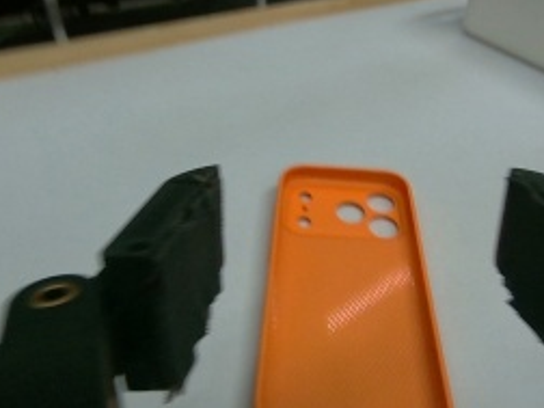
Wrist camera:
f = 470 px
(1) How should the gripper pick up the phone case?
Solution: Close the fingers gently on its two long side edges so it doesn't bend or slip.
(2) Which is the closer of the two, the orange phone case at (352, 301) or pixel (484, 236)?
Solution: the orange phone case at (352, 301)
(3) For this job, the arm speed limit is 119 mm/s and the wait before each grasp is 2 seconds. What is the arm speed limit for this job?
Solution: 119 mm/s
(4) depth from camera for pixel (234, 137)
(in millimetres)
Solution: 321 mm
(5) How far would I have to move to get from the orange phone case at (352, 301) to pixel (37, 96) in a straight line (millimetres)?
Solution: 278 mm
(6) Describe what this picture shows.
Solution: An orange phone case with camera cutouts lies on a pale tabletop between the dark fingers of a gripper, with a pale object in the far right corner.
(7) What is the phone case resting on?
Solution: A pale, flat tabletop
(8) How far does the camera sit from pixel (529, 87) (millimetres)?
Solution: 381 mm
